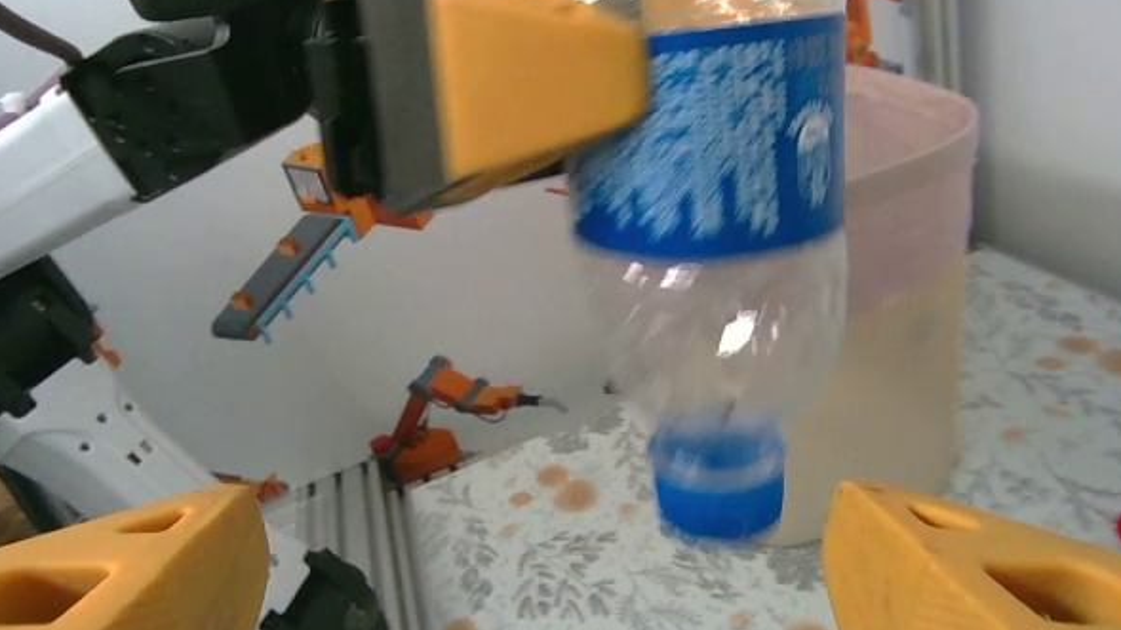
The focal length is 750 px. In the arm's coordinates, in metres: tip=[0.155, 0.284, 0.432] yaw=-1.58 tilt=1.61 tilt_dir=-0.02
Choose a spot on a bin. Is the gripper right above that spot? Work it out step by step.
Bin: pixel (910, 269)
Going straight down, the gripper lands: below the image
Error right in the image ≈ 0.186 m
Error up in the image ≈ 0.343 m
Image right, in the arm's axes = (cos(yaw), sin(yaw)) = (cos(-1.58), sin(-1.58)) = (-0.009, -1.000)
Image up, in the arm's axes = (-sin(yaw), cos(yaw)) = (1.000, -0.009)
Move = error right × image right + error up × image up = 0.186 × (-0.009, -1.000) + 0.343 × (1.000, -0.009) = (0.341, -0.189) m
New position = tip + move = (0.155, 0.284) + (0.341, -0.189) = (0.496, 0.095) m
Distance to move = √(0.341² + (-0.189)²) = 0.390 m
Lined up (within 0.02 m)? 0.390 ≥ 0.02, so no
